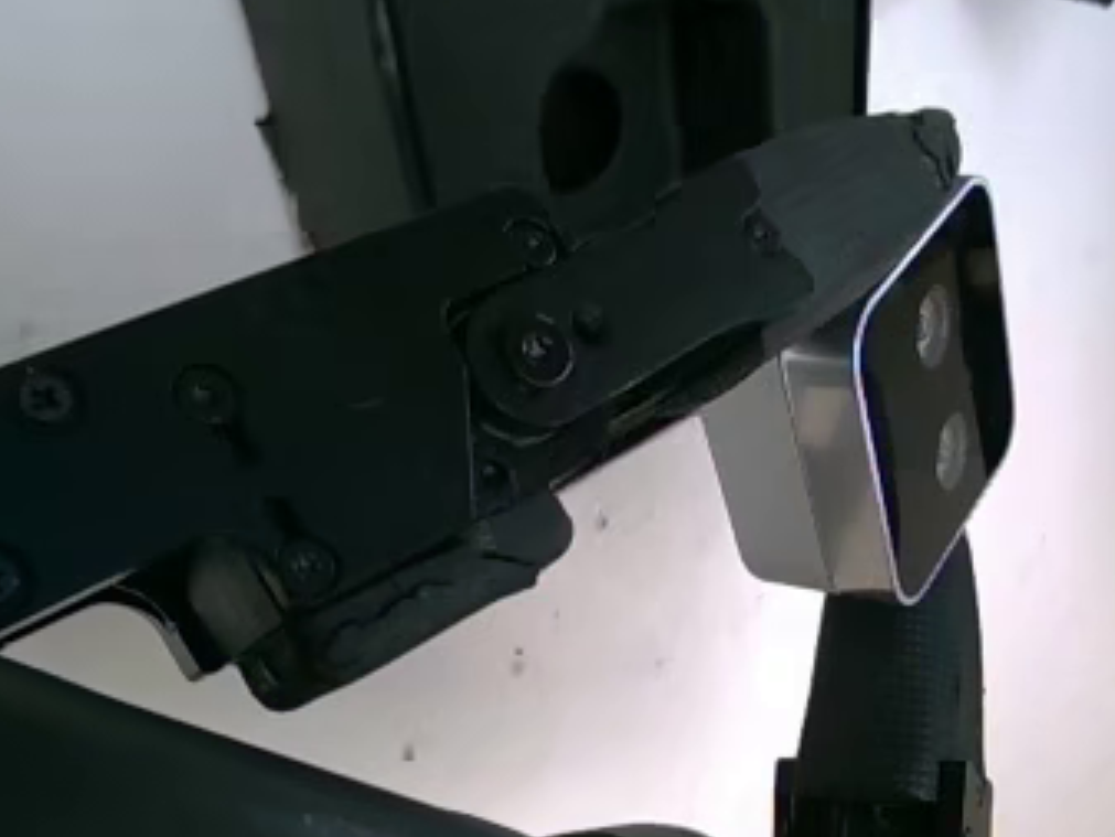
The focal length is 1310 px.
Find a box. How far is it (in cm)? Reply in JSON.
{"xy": [560, 41], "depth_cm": 17.0}
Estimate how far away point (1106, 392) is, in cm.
41.6
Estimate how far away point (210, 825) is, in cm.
6.0
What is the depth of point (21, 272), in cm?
17.7
